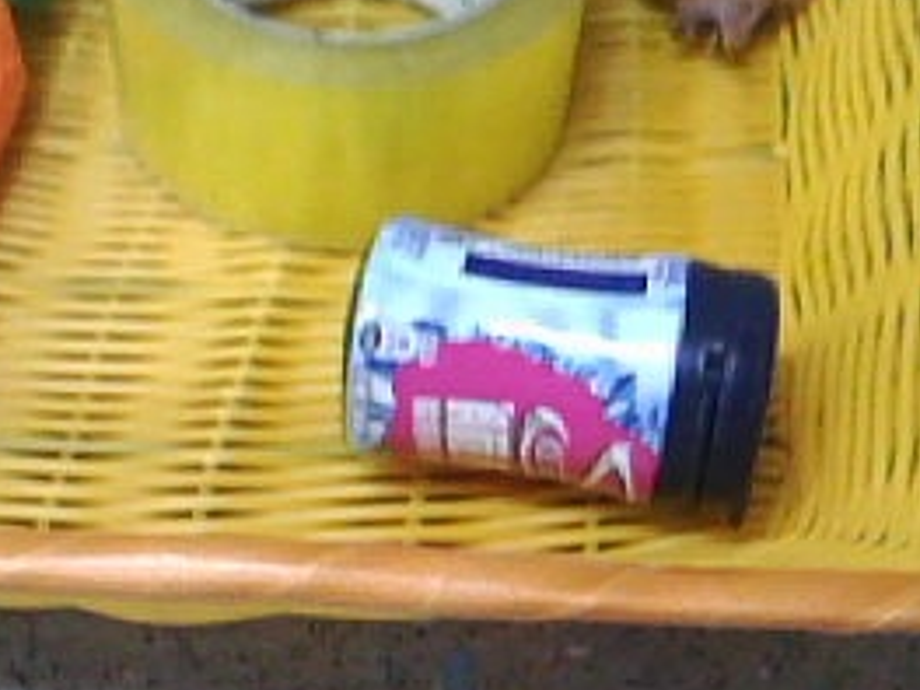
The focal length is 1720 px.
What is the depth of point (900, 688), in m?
0.325
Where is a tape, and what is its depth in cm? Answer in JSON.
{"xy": [306, 131], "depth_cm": 36.0}
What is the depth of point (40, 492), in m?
0.349
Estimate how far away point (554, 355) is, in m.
0.312
